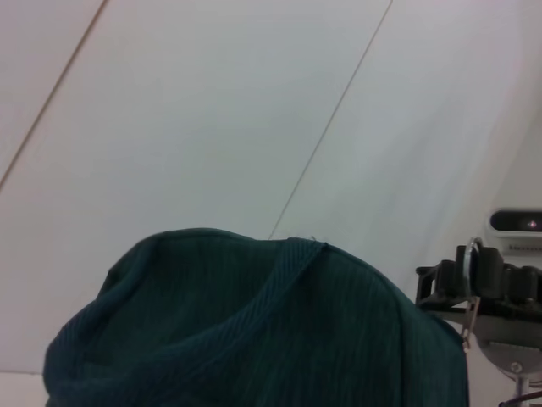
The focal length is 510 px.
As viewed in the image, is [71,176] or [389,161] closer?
[71,176]

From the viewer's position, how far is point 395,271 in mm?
1118

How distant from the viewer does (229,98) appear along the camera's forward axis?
541 millimetres

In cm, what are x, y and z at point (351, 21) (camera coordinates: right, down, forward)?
(10.8, -23.1, 65.1)

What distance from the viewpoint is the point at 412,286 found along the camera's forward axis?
124.8 cm

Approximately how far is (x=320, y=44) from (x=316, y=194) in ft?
0.702

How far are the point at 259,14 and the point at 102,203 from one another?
24.7 cm

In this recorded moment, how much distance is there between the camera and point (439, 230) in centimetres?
124.3

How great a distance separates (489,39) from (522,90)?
378 mm

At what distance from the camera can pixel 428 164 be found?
1.022 meters

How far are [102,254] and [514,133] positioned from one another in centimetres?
128.6

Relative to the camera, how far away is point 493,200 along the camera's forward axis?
153.7cm

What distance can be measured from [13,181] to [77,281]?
0.392 feet

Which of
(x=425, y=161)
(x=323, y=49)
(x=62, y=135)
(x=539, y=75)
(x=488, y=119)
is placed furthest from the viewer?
(x=539, y=75)

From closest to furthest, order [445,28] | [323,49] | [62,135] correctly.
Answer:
[62,135] < [323,49] < [445,28]

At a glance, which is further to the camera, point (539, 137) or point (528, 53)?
point (539, 137)

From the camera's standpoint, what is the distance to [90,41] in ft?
1.327

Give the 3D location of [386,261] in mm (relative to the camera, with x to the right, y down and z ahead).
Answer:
(246, 113, 1052)

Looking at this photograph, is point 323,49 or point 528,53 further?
point 528,53

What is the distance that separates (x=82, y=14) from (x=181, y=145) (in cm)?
15.2

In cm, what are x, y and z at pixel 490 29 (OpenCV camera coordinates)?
(43.4, -34.2, 100.6)

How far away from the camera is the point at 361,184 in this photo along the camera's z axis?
834 millimetres

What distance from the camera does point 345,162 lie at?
770 millimetres
